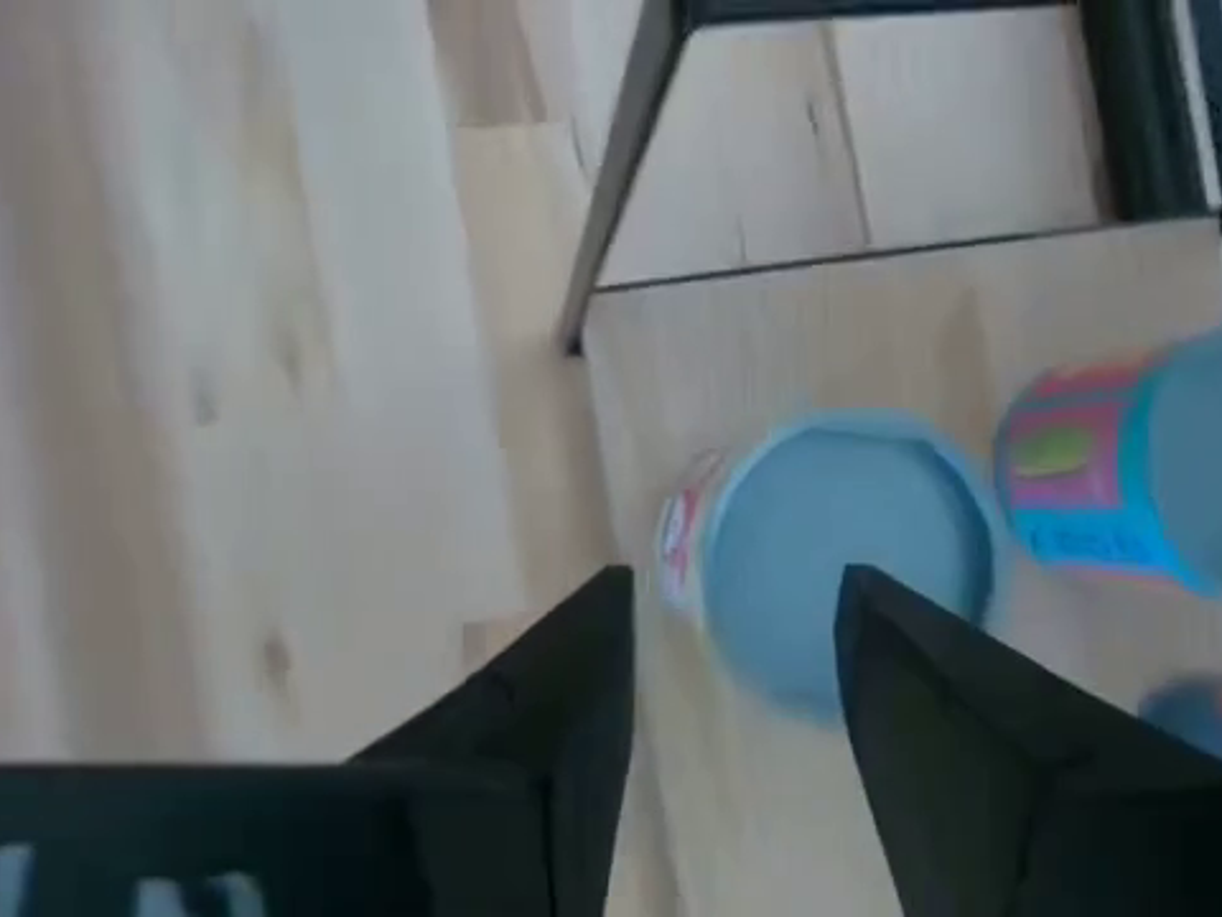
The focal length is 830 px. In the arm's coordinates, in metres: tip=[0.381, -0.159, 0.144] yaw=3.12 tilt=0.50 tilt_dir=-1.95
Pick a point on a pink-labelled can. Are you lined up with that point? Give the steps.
Pink-labelled can: at (1197, 459)
Spot straight below the gripper: (598, 578)
Offset right in the picture: about 0.119 m
Offset up in the picture: about 0.029 m
Picture right, in the arm's axes = (cos(yaw), sin(yaw)) = (cos(3.12), sin(3.12)) = (-1.000, 0.022)
Picture up, in the arm's axes = (-sin(yaw), cos(yaw)) = (-0.022, -1.000)
Move = offset right * picture right + offset up * picture up = 0.119 * (-1.000, 0.022) + 0.029 * (-0.022, -1.000) = (-0.120, -0.026) m
Goal = tip + move = (0.381, -0.159) + (-0.120, -0.026) = (0.261, -0.185) m
Distance to move = sqrt((-0.120)^2 + (-0.026)^2) = 0.123 m
Lined up (within 0.02 m)? 0.123 >= 0.02, so no
